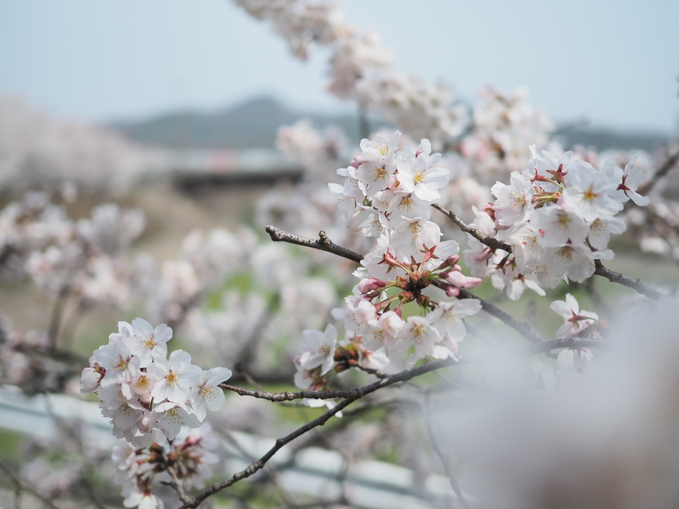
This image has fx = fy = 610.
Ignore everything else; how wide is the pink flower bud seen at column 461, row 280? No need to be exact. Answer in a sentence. Edge to edge, the pink flower bud seen at column 461, row 280 spans 1 centimeter.
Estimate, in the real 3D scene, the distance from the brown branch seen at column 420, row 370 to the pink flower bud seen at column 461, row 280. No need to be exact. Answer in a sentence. The Euclidean distance from the brown branch seen at column 420, row 370 to the pink flower bud seen at column 461, row 280 measures 7 centimeters.
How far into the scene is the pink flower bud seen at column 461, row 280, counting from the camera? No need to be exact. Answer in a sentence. Measured from the camera, the pink flower bud seen at column 461, row 280 is 42 centimeters away.
